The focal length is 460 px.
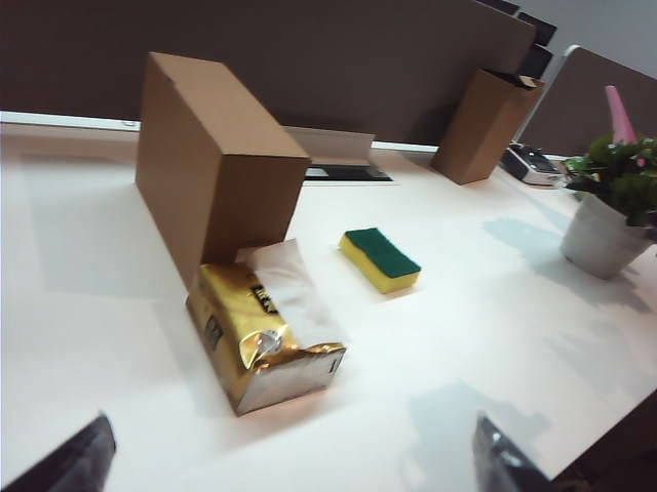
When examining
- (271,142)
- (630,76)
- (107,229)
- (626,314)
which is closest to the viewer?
(271,142)

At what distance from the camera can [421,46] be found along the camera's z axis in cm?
94.4

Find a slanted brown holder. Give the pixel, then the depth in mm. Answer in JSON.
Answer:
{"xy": [485, 125], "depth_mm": 1026}

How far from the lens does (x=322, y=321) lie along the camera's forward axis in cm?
45.6

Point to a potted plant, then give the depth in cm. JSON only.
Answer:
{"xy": [614, 204], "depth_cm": 84.6}

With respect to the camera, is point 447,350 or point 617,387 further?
point 617,387

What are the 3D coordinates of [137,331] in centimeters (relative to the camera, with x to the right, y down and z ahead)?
(-18.5, 7.8, 43.3)

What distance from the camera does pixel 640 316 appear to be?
2.794ft

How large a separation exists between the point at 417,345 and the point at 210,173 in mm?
313

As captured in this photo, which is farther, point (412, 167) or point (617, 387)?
point (412, 167)

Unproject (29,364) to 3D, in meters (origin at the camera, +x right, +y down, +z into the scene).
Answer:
(-0.245, 0.093, 0.371)

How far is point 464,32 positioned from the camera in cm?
98.6

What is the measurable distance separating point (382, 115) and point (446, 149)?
0.623 feet

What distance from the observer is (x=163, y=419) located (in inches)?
14.72

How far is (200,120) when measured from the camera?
43.1 centimetres

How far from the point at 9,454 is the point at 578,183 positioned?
920mm

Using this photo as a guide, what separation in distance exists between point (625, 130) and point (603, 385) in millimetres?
615

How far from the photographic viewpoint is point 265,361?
0.38m

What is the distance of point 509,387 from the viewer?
55.6 cm
